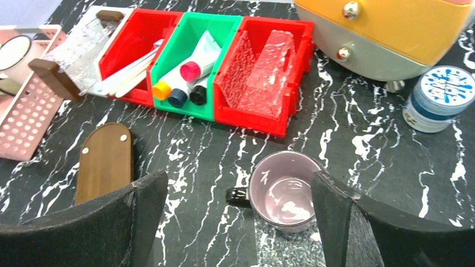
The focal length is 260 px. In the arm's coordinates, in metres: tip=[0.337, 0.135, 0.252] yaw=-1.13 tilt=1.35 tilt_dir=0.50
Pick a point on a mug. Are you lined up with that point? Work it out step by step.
Mug: at (276, 195)
Going straight down, the gripper lands at: (275, 223)
Offset right in the picture ≈ -0.008 m
Offset up in the picture ≈ 0.054 m
Picture right, in the arm's axes = (cos(yaw), sin(yaw)) = (cos(-1.13), sin(-1.13)) = (0.427, -0.904)
Picture up, in the arm's axes = (-sin(yaw), cos(yaw)) = (0.904, 0.427)
Move = offset right × picture right + offset up × picture up = -0.008 × (0.427, -0.904) + 0.054 × (0.904, 0.427) = (0.045, 0.030) m
Goal = tip + move = (0.337, 0.135) + (0.045, 0.030) = (0.382, 0.165) m
Length of the move = √(0.045² + 0.030²) = 0.054 m
Lined up (within 0.02 m)? 0.054 ≥ 0.02, so no
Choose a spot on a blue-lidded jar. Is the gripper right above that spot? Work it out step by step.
Blue-lidded jar: at (445, 92)
Going straight down, the gripper lands at: (275, 223)
Offset right in the picture ≈ 0.218 m
Offset up in the picture ≈ 0.150 m
Picture right, in the arm's axes = (cos(yaw), sin(yaw)) = (cos(-1.13), sin(-1.13)) = (0.427, -0.904)
Picture up, in the arm's axes = (-sin(yaw), cos(yaw)) = (0.904, 0.427)
Move = offset right × picture right + offset up × picture up = 0.218 × (0.427, -0.904) + 0.150 × (0.904, 0.427) = (0.229, -0.133) m
Goal = tip + move = (0.337, 0.135) + (0.229, -0.133) = (0.566, 0.002) m
Length of the move = √(0.229² + (-0.133)²) = 0.265 m
Lined up (within 0.02 m)? 0.265 ≥ 0.02, so no
